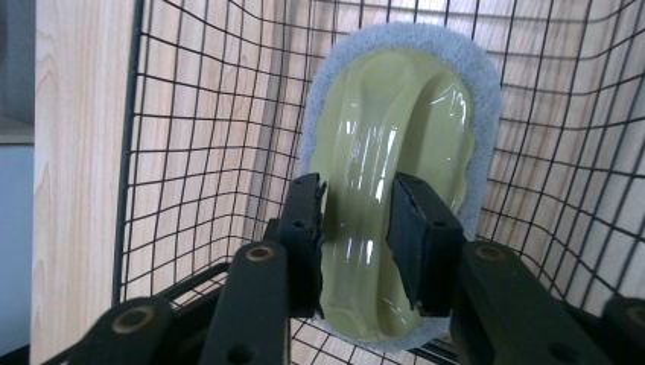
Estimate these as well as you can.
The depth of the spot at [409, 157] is 3.7 inches.
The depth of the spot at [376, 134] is 3.6 inches.
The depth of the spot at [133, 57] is 4.1 inches.
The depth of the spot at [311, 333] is 7.3 inches.
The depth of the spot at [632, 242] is 5.0 inches.
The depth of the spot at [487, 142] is 4.0 inches.
